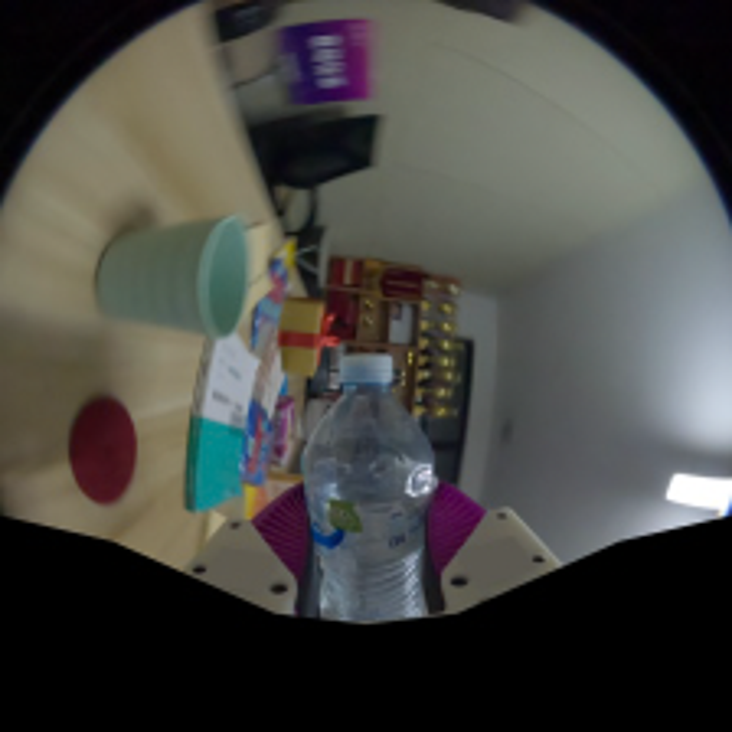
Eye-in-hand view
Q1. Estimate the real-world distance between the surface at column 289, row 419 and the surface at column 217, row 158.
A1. roughly 73.6 centimetres

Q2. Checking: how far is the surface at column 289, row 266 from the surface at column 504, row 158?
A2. roughly 163.7 centimetres

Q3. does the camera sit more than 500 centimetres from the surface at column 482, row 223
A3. no

